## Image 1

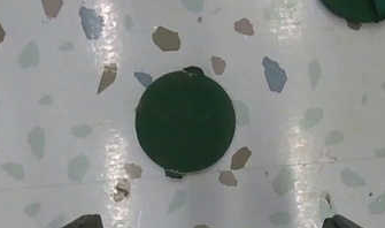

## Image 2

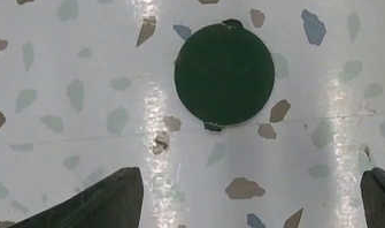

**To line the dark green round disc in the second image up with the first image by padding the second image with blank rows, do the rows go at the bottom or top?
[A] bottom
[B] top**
[B]

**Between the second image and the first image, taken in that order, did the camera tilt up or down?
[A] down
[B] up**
[B]

